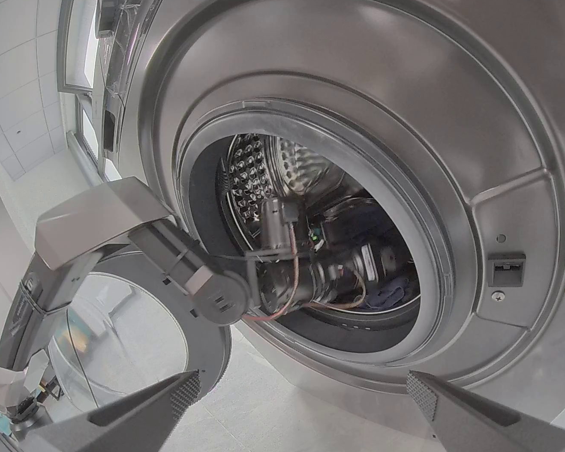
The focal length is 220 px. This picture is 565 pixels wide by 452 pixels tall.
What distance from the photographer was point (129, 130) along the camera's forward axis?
0.816ft

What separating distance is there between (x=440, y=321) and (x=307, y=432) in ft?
1.763

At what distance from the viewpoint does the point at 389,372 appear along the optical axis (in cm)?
21.8

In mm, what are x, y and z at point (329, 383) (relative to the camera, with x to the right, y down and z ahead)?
(90, 305, 361)

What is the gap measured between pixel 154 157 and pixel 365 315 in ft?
1.177

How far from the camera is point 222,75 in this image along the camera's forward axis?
0.140 m

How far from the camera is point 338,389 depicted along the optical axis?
35.7cm

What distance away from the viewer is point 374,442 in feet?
1.046

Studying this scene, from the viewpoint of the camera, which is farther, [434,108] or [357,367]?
[357,367]

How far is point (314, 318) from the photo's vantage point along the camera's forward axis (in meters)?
0.345

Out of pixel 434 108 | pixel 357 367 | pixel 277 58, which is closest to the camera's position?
pixel 434 108

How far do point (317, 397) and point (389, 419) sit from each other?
0.834 feet

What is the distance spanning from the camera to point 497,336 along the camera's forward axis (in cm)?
10.6

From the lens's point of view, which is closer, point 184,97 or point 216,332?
point 184,97

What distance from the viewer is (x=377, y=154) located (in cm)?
11.0

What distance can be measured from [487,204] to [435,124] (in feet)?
0.154

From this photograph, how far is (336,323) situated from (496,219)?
286mm

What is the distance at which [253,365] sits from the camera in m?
0.751

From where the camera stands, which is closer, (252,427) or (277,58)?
(277,58)

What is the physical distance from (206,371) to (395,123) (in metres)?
0.474

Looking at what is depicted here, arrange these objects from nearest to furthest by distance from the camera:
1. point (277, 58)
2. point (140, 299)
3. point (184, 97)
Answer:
point (277, 58)
point (184, 97)
point (140, 299)

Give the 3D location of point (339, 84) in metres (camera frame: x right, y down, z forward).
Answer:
(0.028, -0.073, 0.103)

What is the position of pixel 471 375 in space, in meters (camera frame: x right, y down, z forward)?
(0.176, 0.133, 0.134)
